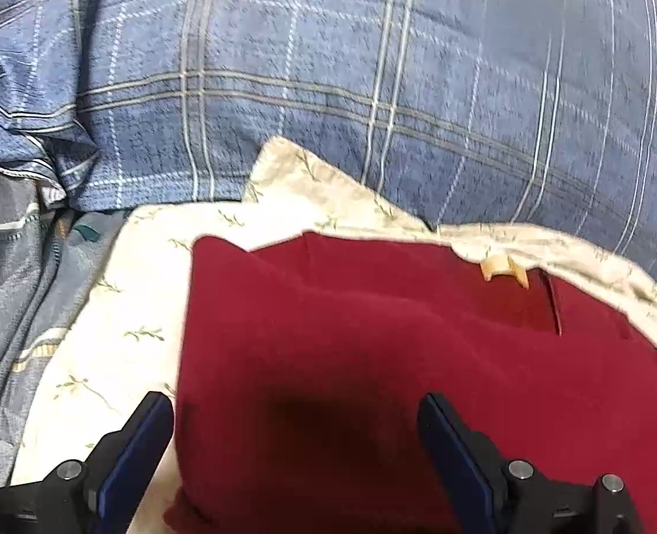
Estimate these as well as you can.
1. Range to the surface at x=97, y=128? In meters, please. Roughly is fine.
0.25 m.
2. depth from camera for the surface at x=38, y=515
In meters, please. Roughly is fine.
Close to 0.04 m.
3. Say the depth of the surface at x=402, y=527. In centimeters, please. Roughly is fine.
Maybe 10 cm.
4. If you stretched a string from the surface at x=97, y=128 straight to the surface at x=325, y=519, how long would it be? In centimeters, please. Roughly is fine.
It comes to 32 cm.
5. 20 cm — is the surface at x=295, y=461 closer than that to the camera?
yep
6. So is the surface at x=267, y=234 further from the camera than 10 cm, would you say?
yep
